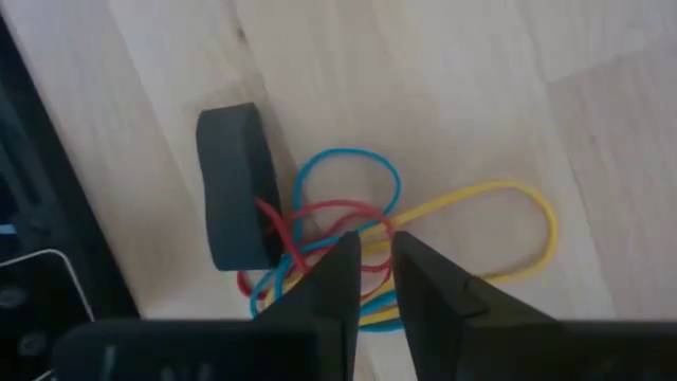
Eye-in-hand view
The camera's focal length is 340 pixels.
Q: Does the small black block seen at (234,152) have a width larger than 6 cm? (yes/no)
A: no
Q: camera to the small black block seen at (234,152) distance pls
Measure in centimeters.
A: 12.0 cm
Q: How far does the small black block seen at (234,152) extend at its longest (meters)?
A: 0.059 m
